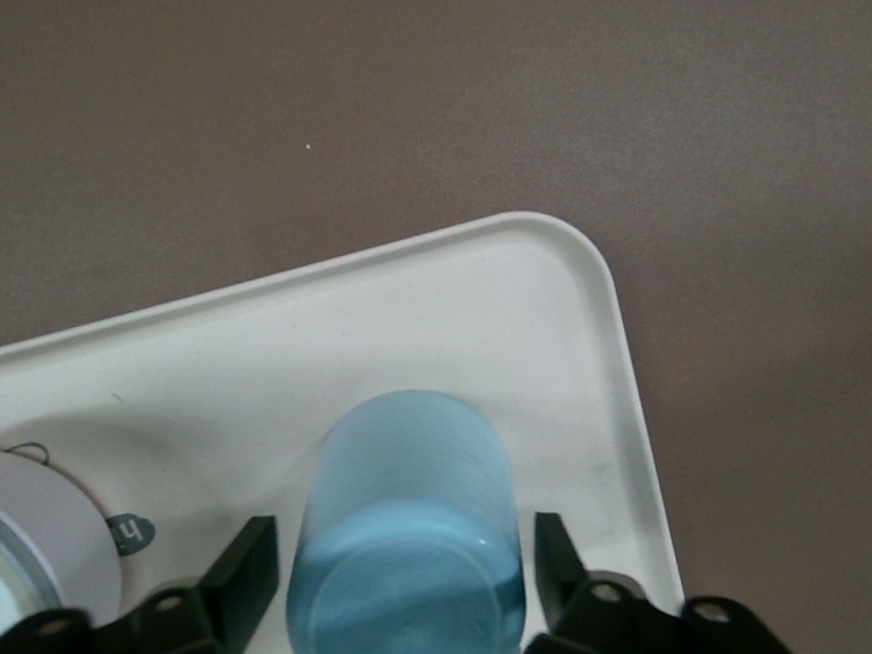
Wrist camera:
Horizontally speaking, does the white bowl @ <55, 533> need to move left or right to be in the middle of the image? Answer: right
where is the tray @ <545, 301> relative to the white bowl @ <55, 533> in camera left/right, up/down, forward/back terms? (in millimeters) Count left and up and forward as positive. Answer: [-156, 73, 35]
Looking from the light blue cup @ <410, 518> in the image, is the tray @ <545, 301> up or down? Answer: up
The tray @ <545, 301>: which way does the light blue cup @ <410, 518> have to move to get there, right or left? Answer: right
